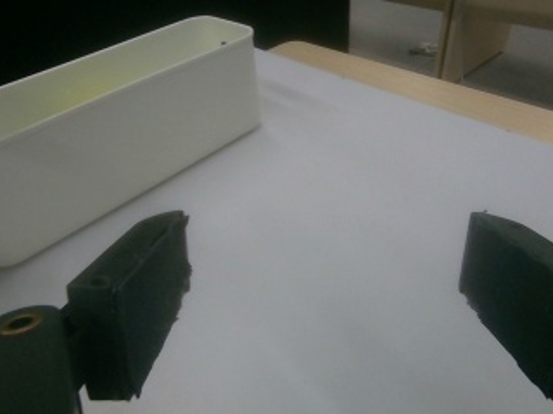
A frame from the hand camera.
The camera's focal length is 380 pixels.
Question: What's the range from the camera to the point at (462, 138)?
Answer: approx. 0.340 meters

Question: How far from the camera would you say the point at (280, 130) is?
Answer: approx. 0.386 meters

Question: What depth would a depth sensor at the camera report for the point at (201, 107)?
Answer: approx. 0.330 meters

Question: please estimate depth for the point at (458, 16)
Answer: approx. 1.506 meters

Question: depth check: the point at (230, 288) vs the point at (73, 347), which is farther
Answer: the point at (230, 288)

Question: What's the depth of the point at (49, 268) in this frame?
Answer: approx. 0.286 meters

